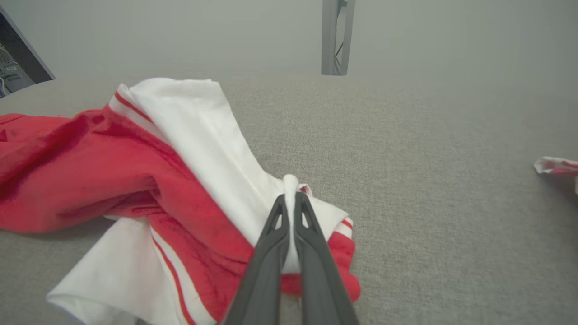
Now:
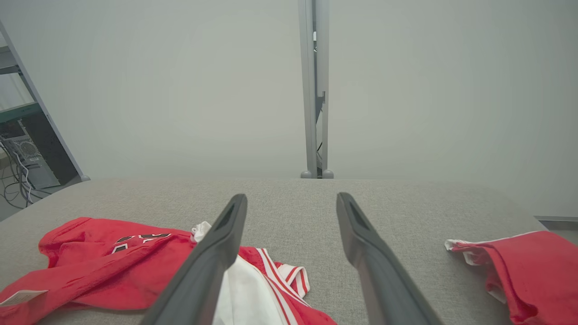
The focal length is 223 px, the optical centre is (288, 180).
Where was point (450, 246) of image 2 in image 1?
[546, 168]
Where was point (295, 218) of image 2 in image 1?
[301, 118]
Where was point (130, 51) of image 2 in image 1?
out of view
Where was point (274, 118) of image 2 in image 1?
out of view
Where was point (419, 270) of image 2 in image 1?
[496, 200]
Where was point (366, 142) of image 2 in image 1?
[404, 36]
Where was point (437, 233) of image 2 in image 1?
[519, 148]
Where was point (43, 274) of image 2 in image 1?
out of view
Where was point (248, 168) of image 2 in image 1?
[246, 71]
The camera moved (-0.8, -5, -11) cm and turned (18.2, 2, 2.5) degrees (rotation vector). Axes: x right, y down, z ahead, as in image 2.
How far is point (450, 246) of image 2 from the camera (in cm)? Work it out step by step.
Match in image 1: (546, 168)
Lens distortion: too large to triangulate
Depth by eye: about 28.4 cm
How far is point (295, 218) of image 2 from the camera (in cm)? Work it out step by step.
Match in image 1: (301, 118)
Lens distortion: small
Without the rotation = (301, 118) rotated by (-18.2, -2, -2.5) degrees = (292, 190)
Disparity in y = 190 - 218 = -28 px
Pixels from centre = 190 - 180 = 10 px
Depth = (focal length * move down - pixels from centre * move ahead) / disparity = (223 * (-5) - 10 * (-11)) / (-28) = (-1115 - (-110)) / (-28) = -1005 / (-28) = 35.9 cm
